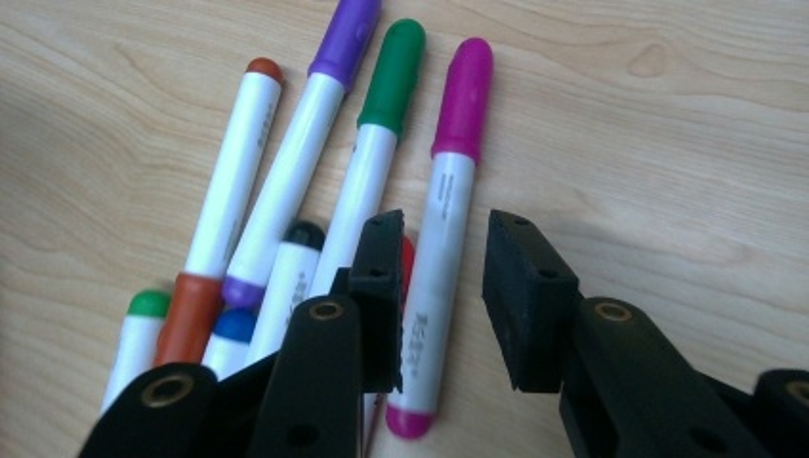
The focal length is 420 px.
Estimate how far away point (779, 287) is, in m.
0.124
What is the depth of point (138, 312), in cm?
14.5
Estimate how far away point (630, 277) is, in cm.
13.2
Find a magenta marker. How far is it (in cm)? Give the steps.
Pixel: (449, 205)
Opposite edges: (420, 235), (461, 242)
Apparent size = √((461 - 420)² + (242 - 235)²) = 42 px
Actual size ≈ 1.3 cm
Depth = focal length × actual size / apparent size = 420 × 1.3 / 42 = 13.0 cm
